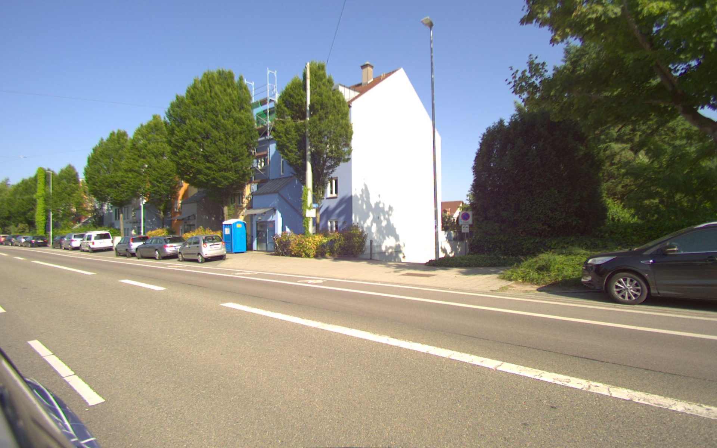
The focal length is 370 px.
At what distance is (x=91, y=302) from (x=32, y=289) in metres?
3.94

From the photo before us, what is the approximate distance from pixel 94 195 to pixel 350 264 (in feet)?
122

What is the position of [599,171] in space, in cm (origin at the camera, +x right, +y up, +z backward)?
(1005, 203, -1516)

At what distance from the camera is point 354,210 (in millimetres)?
23564

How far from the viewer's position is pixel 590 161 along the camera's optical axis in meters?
14.1

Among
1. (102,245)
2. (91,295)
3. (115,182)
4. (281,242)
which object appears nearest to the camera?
(91,295)

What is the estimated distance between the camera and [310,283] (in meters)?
11.5

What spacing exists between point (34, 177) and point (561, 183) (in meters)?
74.9

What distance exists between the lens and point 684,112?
9.92m

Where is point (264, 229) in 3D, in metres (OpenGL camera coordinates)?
(-6.27, -0.46, -26.55)

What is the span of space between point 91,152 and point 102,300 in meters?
41.1

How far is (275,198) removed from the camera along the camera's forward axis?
24.6 meters

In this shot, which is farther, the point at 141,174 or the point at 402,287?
the point at 141,174

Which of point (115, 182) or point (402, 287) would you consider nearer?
point (402, 287)

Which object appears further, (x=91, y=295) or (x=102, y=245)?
(x=102, y=245)

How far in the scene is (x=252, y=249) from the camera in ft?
85.7

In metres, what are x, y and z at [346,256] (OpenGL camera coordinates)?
(-0.37, -1.98, -22.32)

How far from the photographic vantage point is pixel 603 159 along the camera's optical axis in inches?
596

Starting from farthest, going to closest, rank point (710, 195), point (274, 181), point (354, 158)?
point (274, 181) → point (354, 158) → point (710, 195)

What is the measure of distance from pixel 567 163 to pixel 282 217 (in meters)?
16.7

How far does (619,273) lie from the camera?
319 inches

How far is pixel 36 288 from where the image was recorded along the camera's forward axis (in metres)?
10.5

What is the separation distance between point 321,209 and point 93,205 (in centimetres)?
3754
